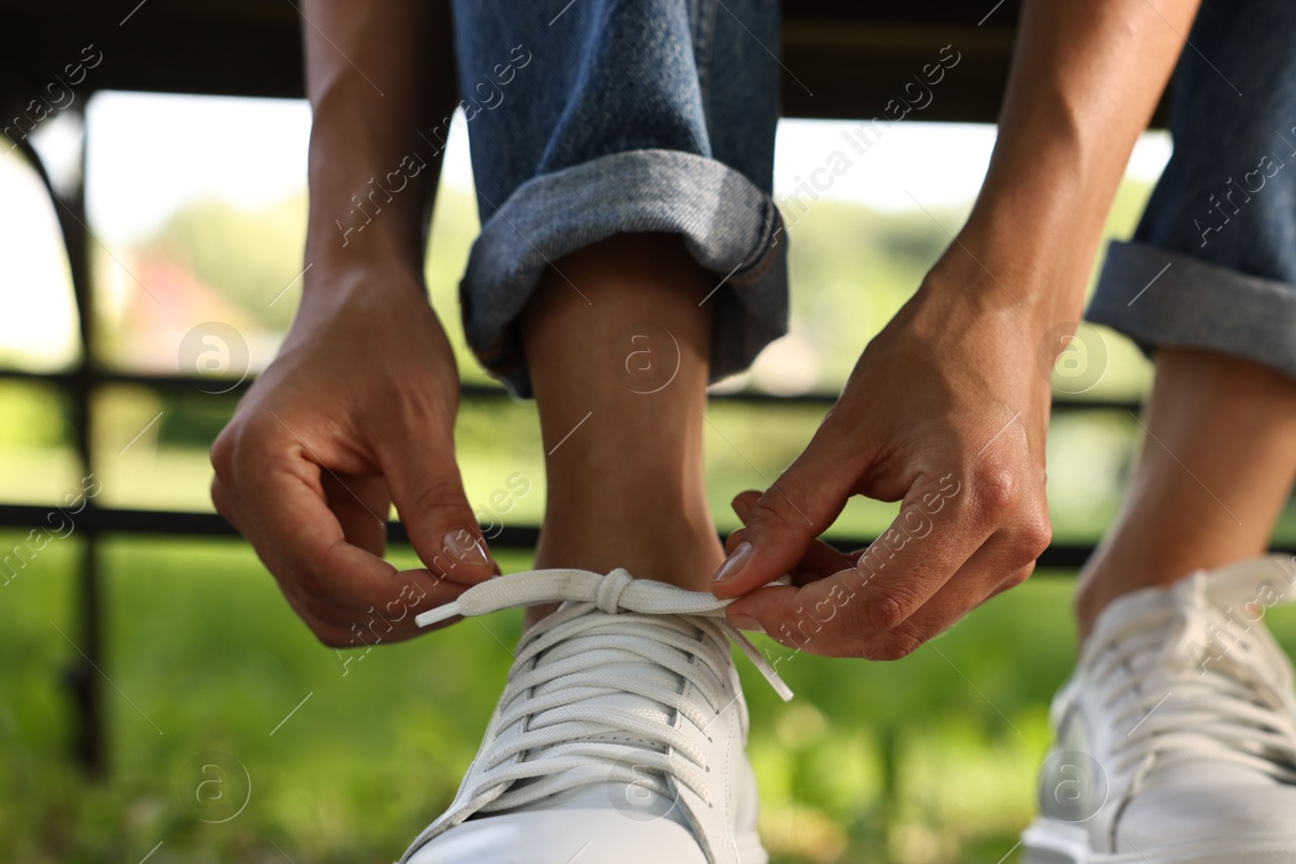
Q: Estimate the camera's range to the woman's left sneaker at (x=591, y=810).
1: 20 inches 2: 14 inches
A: 1
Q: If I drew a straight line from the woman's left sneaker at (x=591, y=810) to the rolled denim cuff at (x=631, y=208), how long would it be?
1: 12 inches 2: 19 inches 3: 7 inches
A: 3
